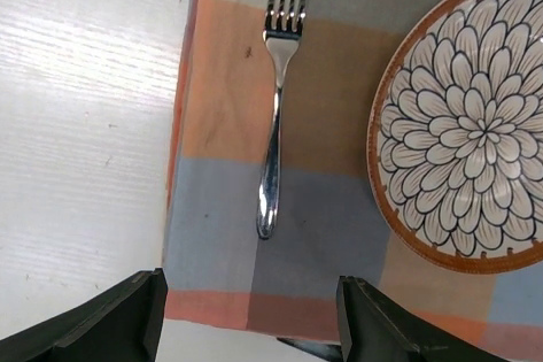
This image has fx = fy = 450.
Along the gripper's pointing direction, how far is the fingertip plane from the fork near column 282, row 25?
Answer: 21.5 centimetres
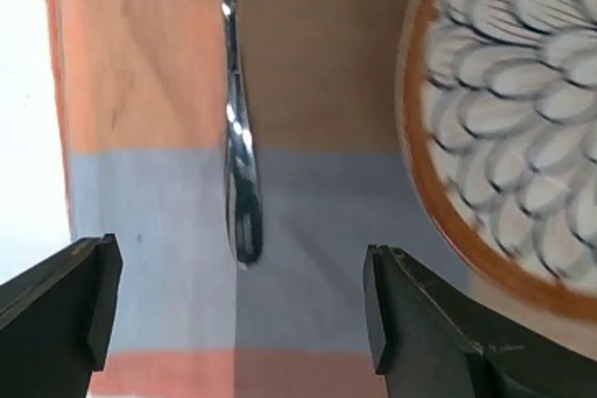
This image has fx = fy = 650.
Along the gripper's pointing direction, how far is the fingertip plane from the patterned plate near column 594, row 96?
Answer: 9.7 centimetres
